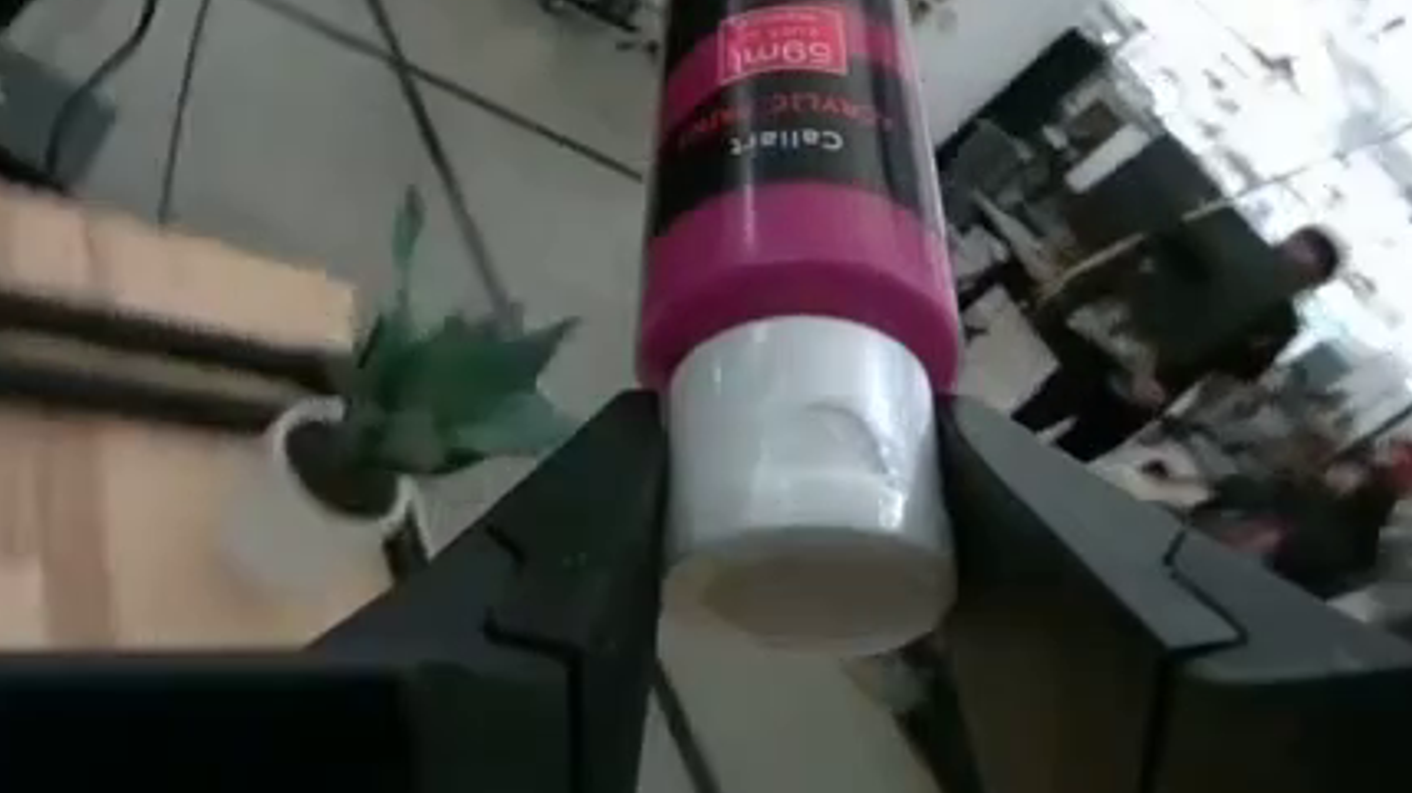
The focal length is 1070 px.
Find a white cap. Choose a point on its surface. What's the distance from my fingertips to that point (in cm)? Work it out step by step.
Where the fingertips would meet: at (800, 439), depth ≈ 10.9 cm
White cap: at (801, 399), depth ≈ 9.5 cm
Forward = object depth - fingertip depth = 9.5 - 10.9 = -1.4 cm
Right of the fingertips ≈ -0.1 cm
Down from the fingertips ≈ -0.6 cm
Total distance = √(forward² + right² + down²) = √((-1.4)² + (-0.1)² + (-0.6)²) = 1.5 cm
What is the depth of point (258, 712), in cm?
3.5
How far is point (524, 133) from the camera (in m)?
3.949
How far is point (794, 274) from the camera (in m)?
0.101
